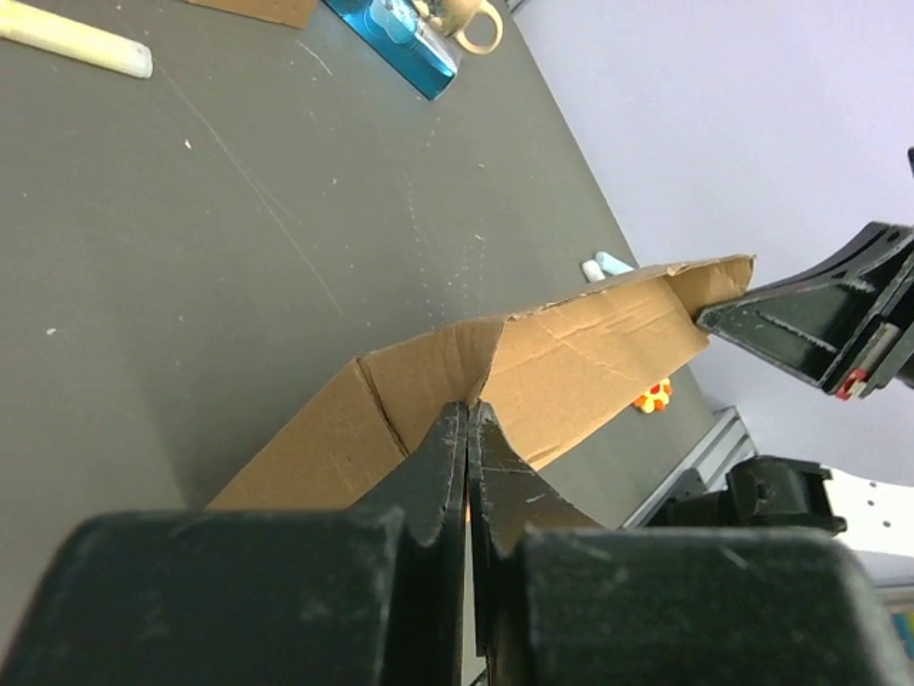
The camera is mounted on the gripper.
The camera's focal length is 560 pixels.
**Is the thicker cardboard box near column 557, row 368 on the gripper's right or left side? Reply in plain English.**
With the gripper as reference, the thicker cardboard box near column 557, row 368 sits to the right.

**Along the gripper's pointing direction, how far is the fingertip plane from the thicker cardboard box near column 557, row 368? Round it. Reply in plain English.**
The thicker cardboard box near column 557, row 368 lies ahead of the gripper tips, along the gripper axis, by 0.06 m.

